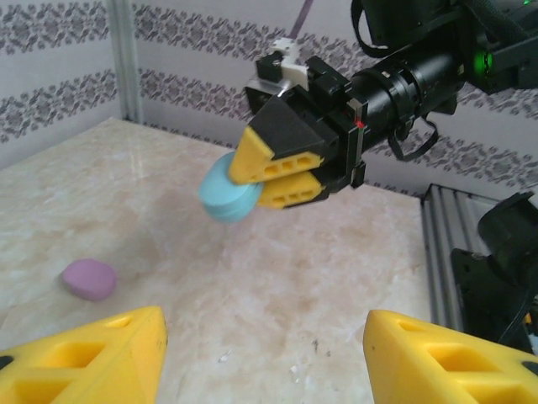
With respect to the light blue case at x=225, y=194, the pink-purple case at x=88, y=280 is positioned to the left in the frame.
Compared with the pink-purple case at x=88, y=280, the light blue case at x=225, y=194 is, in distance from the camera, closer.
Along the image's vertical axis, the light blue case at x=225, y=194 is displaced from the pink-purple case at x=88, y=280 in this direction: up.
